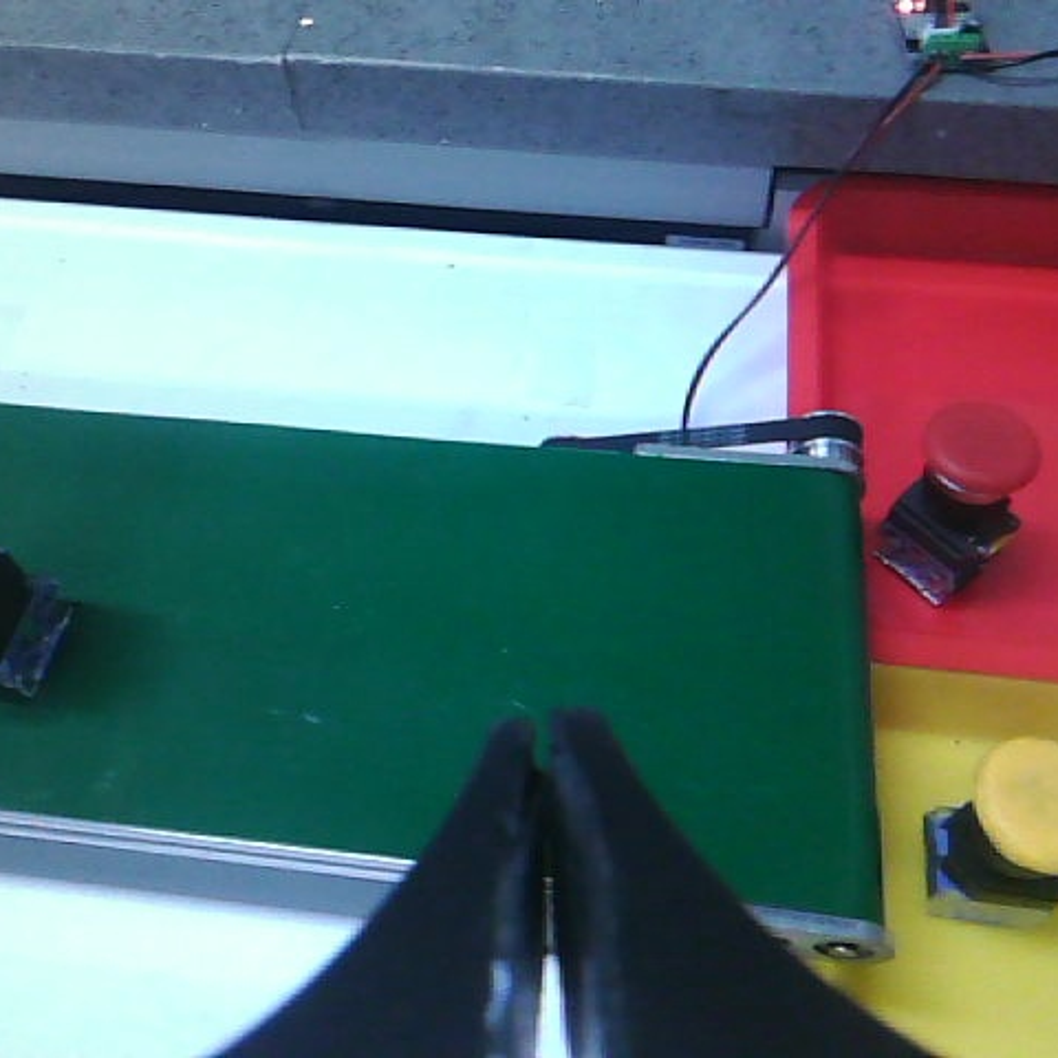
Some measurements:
Which way should the camera pan to bring the large round red button @ [979, 446] to the middle of the frame: right or left? Return JSON. Answer: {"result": "right"}
Which way should the large round red button @ [979, 446] slide to reach the farther side edge of the photo, left or right? Return JSON. Answer: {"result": "left"}
